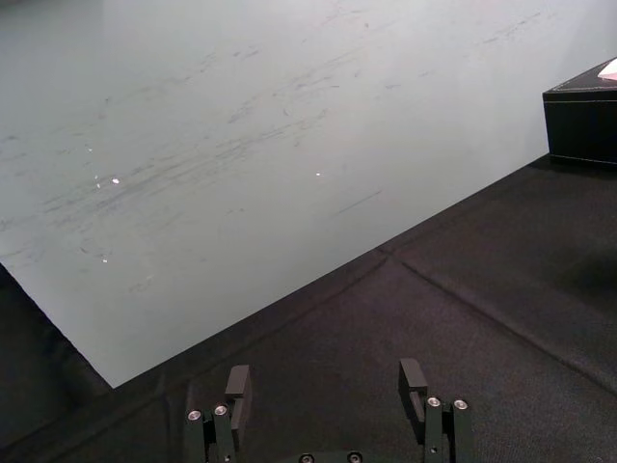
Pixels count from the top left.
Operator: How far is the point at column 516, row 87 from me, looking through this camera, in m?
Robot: 0.75
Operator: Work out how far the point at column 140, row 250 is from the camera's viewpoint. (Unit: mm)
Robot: 628
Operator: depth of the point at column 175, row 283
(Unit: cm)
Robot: 66
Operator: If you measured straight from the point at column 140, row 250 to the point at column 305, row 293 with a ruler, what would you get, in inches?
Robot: 11
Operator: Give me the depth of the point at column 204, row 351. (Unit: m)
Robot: 0.54
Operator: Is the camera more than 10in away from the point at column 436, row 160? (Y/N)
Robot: Y
